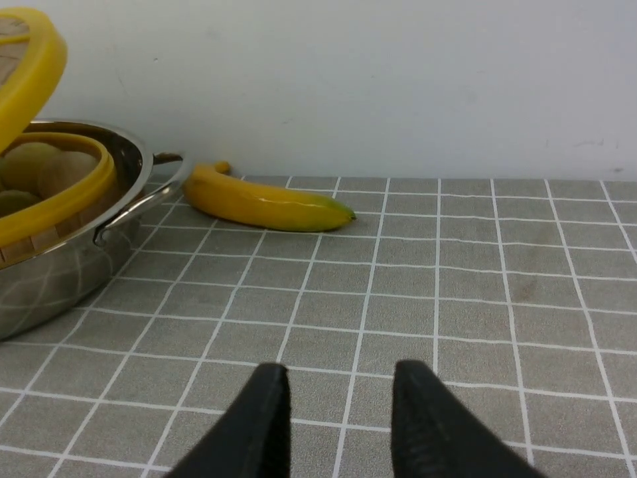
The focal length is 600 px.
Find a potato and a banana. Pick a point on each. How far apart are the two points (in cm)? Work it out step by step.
Potato: at (71, 164), depth ≈ 46.6 cm
Banana: at (255, 204), depth ≈ 50.0 cm
Difference across the image ≈ 14.0 cm
Depth difference = 50.0 - 46.6 = 3.4 cm
Total distance = √(difference across the image² + depth difference²) = √(14.0² + 3.4²) = 14.4 cm
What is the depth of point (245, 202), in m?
0.502
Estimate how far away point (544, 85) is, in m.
0.530
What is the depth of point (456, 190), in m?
0.566
